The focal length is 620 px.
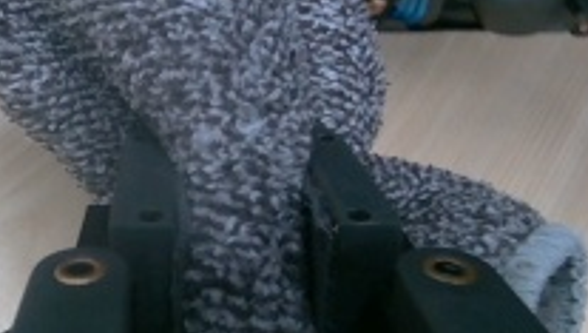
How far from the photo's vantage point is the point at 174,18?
86 mm

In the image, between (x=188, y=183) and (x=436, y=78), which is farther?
(x=436, y=78)

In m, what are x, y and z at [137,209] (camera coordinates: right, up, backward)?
(-0.019, -0.005, -0.074)

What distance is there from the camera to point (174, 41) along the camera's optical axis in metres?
0.085

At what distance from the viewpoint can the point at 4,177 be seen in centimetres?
15.4

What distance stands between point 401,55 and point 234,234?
16.3 cm

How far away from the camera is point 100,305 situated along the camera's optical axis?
0.060 m

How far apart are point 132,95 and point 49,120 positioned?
2.0cm

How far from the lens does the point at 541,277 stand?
0.092 metres

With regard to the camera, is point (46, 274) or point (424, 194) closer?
point (46, 274)

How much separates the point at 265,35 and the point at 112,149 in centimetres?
3.1

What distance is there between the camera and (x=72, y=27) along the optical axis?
0.088 meters

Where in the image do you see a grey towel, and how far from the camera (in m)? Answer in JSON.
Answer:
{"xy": [194, 32], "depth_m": 0.087}

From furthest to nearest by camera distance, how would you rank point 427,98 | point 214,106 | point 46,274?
1. point 427,98
2. point 214,106
3. point 46,274

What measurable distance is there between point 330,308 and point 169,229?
0.021 meters

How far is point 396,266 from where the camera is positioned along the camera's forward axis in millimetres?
73

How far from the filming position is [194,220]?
0.079m

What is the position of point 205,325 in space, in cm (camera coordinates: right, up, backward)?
(-1.1, -2.0, -7.6)
